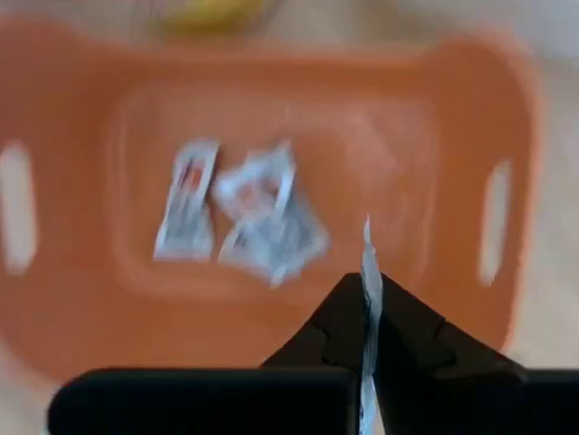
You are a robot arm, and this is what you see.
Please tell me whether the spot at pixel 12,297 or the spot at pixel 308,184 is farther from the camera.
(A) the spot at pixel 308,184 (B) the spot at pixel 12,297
(A)
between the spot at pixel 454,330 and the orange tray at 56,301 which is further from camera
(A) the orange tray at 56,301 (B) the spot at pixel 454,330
(A)
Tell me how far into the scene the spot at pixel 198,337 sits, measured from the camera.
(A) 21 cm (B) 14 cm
(A)
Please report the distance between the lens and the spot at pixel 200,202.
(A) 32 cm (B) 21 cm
(B)
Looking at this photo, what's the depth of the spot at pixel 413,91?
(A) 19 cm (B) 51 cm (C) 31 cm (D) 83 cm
(A)
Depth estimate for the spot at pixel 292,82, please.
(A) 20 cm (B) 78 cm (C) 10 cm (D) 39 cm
(A)
